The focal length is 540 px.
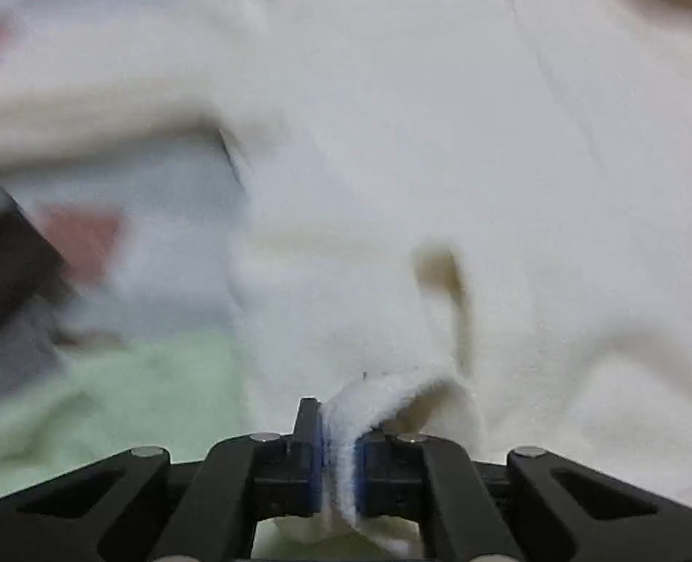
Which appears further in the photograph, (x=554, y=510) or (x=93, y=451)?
(x=93, y=451)

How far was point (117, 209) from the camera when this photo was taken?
0.301 metres

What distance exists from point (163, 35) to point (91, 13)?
0.365 feet

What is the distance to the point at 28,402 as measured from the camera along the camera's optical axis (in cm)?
20.3

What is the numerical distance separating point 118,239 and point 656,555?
11.55 inches

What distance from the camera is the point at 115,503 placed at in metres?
0.073

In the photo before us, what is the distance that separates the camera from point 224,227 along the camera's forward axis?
0.297 meters

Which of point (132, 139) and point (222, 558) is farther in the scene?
point (132, 139)

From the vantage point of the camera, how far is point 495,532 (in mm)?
70

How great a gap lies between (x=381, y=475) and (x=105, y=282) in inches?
8.80

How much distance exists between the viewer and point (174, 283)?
274mm

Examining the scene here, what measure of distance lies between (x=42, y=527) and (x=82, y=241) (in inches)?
10.13

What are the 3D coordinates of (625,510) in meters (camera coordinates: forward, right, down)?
(0.076, 0.047, 0.038)

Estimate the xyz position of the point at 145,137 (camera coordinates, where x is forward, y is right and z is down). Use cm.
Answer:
(33.5, -13.2, -9.5)

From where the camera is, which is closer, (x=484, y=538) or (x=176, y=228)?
(x=484, y=538)

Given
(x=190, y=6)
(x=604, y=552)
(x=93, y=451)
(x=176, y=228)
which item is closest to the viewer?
(x=604, y=552)

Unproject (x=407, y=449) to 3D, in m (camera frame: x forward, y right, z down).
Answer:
(0.104, 0.012, 0.033)

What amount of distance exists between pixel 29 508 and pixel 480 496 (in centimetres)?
7.3

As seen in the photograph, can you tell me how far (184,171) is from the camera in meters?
0.319

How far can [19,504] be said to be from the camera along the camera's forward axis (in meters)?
0.070

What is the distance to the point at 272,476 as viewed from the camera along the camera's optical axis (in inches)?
3.72

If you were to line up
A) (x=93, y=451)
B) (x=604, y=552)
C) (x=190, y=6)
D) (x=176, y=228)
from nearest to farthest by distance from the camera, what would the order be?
(x=604, y=552) < (x=93, y=451) < (x=176, y=228) < (x=190, y=6)
